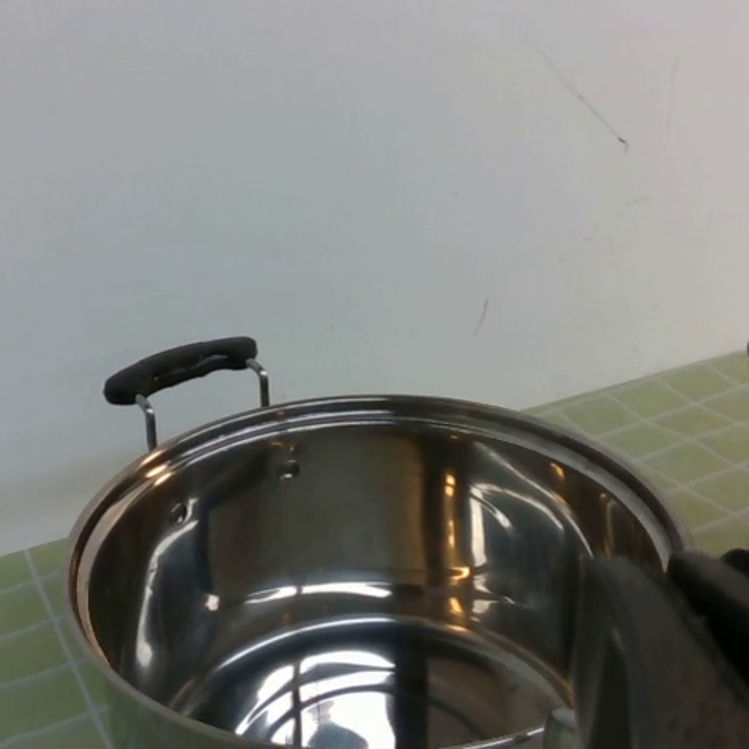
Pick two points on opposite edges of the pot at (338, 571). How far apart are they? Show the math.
Real size ≈ 23.1 cm
Opposite edges: (71, 543), (683, 543)
Apparent size = 683 - 71 = 612 px
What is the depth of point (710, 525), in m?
0.598
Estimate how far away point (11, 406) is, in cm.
55.1
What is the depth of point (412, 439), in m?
0.460
